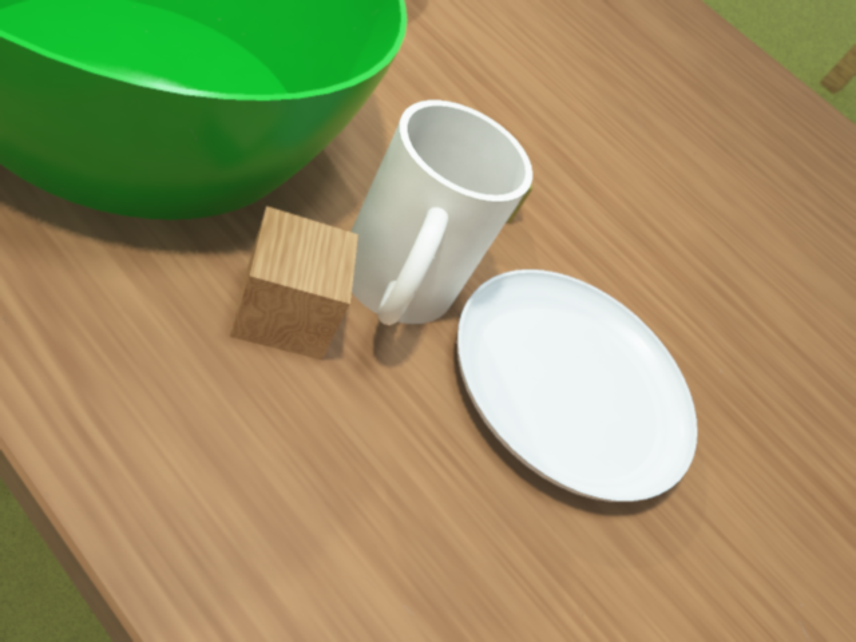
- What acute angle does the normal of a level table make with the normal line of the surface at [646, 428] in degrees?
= 0
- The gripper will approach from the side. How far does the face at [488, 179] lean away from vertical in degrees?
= 0
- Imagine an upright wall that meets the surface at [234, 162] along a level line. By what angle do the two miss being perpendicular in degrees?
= 74
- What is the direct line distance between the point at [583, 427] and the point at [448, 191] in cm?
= 15
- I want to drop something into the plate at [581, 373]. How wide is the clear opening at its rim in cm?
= 14
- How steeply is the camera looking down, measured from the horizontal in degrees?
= 45
